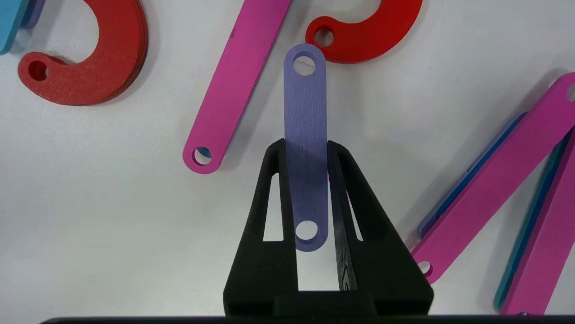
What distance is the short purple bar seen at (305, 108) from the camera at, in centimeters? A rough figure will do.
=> 12 centimeters.
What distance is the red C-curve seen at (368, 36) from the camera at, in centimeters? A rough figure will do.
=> 14 centimeters.
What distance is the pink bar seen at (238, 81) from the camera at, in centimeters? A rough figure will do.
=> 14 centimeters.
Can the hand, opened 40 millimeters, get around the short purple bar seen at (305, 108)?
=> Yes
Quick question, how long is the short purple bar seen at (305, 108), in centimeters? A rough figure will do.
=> It's about 9 centimeters long.
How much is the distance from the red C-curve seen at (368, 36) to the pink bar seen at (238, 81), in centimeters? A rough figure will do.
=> Roughly 7 centimeters in a straight line.
